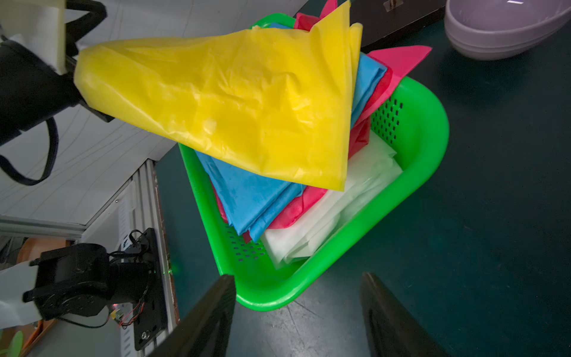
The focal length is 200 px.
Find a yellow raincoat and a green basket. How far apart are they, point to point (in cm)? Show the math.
Yellow raincoat: at (246, 102), depth ≈ 19.1 cm
Green basket: at (432, 124), depth ≈ 18.0 cm
Offset in the image plane ≈ 17.1 cm
Depth offset = 19.1 - 18.0 = 1.1 cm
Straight-line distance = sqrt(offset in the image plane^2 + depth offset^2) = sqrt(17.1^2 + 1.1^2) = 17.1 cm
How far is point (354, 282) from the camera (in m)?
0.243
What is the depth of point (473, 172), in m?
0.230
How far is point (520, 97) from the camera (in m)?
0.236
